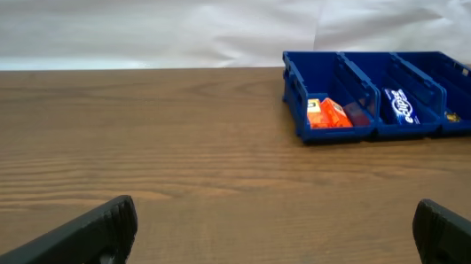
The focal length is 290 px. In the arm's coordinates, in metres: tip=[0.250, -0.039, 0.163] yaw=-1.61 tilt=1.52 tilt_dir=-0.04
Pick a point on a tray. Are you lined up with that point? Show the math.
Tray: pixel (399, 129)
Where the gripper would land if lowered straight down: below the picture
Error right in the picture ≈ 0.172 m
Error up in the picture ≈ 0.275 m
Picture right, in the arm's axes = (cos(yaw), sin(yaw)) = (cos(-1.61), sin(-1.61)) = (-0.039, -0.999)
Picture up, in the arm's axes = (-sin(yaw), cos(yaw)) = (0.999, -0.039)
Move = error right × picture right + error up × picture up = 0.172 × (-0.039, -0.999) + 0.275 × (0.999, -0.039) = (0.268, -0.183) m
Goal = tip + move = (0.250, -0.039) + (0.268, -0.183) = (0.518, -0.222) m
Distance to move = √(0.268² + (-0.183)²) = 0.325 m
Lined up (within 0.02 m)? 0.325 ≥ 0.02, so no
